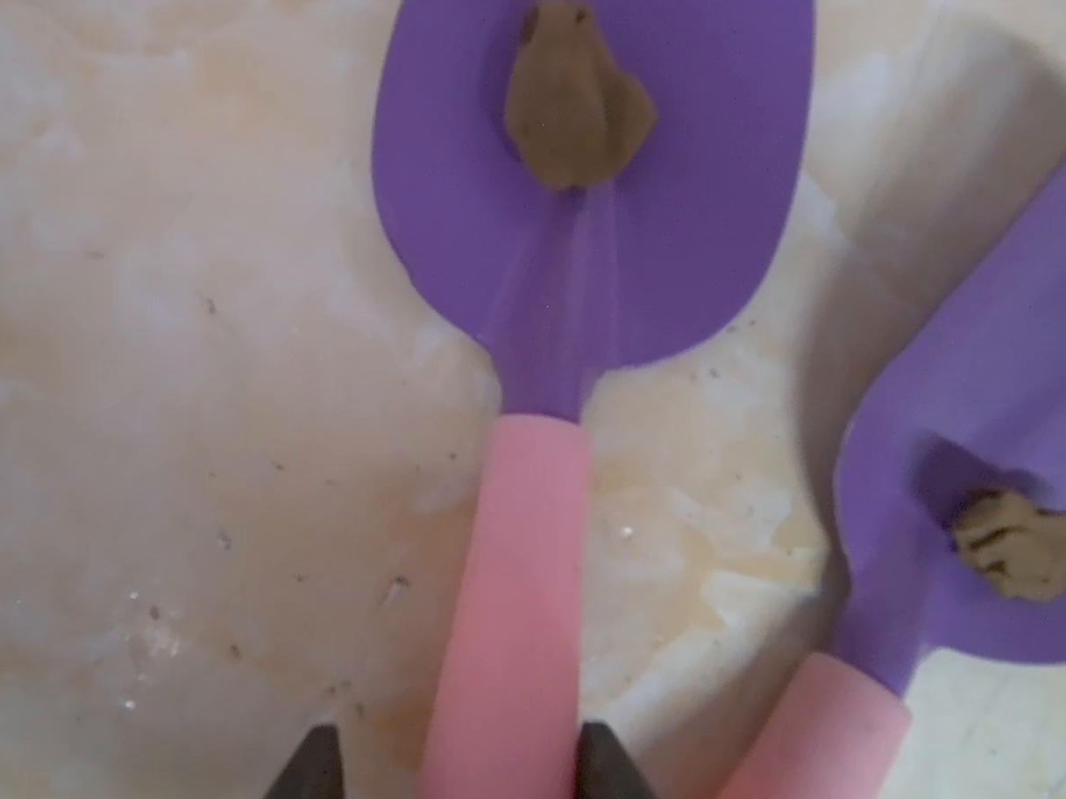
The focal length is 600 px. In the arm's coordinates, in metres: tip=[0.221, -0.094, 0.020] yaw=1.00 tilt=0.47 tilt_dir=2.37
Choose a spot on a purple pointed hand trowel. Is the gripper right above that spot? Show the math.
Purple pointed hand trowel: pixel (703, 159)
Going straight down, the gripper lands at: (454, 757)
Offset right in the picture ≈ 0.045 m
Offset up in the picture ≈ 0.093 m
Picture right, in the arm's axes = (cos(yaw), sin(yaw)) = (cos(1.00), sin(1.00)) = (0.540, 0.841)
Picture up, in the arm's axes = (-sin(yaw), cos(yaw)) = (-0.841, 0.540)
Move = offset right * picture right + offset up * picture up = 0.045 * (0.540, 0.841) + 0.093 * (-0.841, 0.540) = (-0.054, 0.088) m
Goal = tip + move = (0.221, -0.094) + (-0.054, 0.088) = (0.167, -0.006) m
Distance to move = sqrt((-0.054)^2 + 0.088^2) = 0.103 m
Lined up (within 0.02 m)? 0.103 >= 0.02, so no
